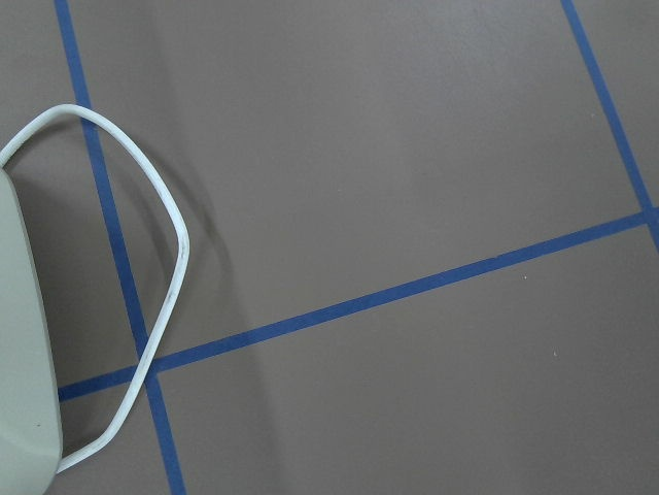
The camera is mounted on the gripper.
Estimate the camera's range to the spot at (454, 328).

Approximately 14.1 in.

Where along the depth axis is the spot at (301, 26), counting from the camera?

Approximately 15.2 in.

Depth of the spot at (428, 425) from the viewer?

Approximately 13.7 in.

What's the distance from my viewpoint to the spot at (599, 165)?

Approximately 15.0 in.

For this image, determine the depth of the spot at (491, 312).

Approximately 14.2 in.

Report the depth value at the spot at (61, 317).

Approximately 13.6 in.

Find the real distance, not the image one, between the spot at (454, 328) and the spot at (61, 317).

Approximately 11.4 in.

